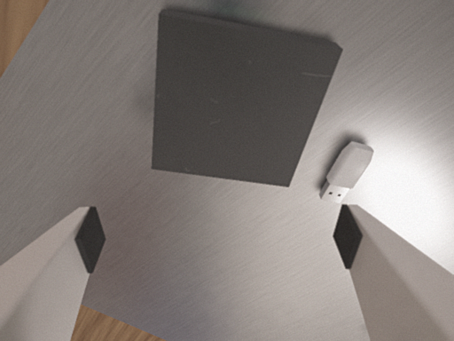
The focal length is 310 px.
**Question:** sideways offset pixel x=72, y=187 vs gripper
A. 0.082 m left B. 0.082 m right
**Answer:** A.

**Question:** For the fingertips, which is closer: the USB stick at x=347, y=171 or the tile at x=236, y=98?
A. the tile B. the USB stick
**Answer:** A.

**Question:** Advance the TCP 0.066 m along its approach direction: would it remain short of pixel x=194, y=134?
A. Yes B. No
**Answer:** B.

**Question:** Check the distance from my fingertips to pixel x=364, y=108.
A. 0.036 m B. 0.056 m C. 0.087 m D. 0.135 m
**Answer:** C.

**Question:** Does pixel x=194, y=134 appear on the right-hand side relative to the gripper?
A. Yes B. No
**Answer:** B.

**Question:** In gripper-forward terms, how far away is pixel x=72, y=187 from the tips?
A. 0.051 m B. 0.111 m C. 0.076 m
**Answer:** A.

